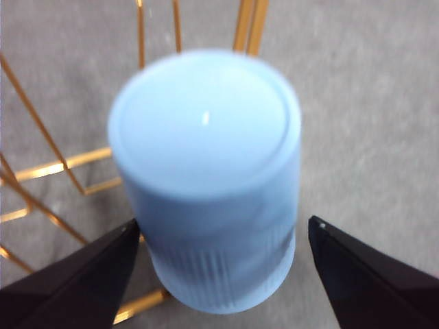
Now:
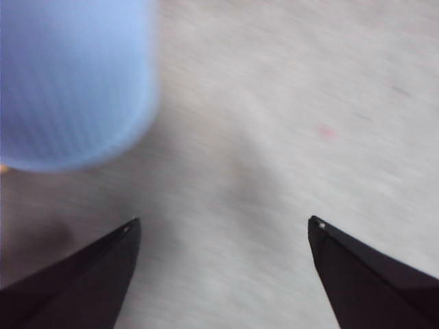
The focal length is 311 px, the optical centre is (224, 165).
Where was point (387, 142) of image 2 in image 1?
out of view
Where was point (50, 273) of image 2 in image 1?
on the gripper
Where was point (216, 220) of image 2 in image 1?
out of view
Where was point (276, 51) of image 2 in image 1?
[379, 200]
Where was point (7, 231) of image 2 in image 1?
out of view
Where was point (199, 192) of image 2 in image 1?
out of view
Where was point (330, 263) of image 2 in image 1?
on the gripper
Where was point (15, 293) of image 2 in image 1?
on the gripper
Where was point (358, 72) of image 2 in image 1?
out of view
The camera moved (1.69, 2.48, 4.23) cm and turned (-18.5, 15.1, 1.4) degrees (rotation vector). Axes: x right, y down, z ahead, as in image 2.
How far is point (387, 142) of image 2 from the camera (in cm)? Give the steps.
In image 1: out of view, so can't triangulate
Depth: about 23.6 cm
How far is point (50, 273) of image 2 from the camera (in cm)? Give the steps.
In image 1: it moves with the camera, so can't triangulate
Depth: about 8.7 cm
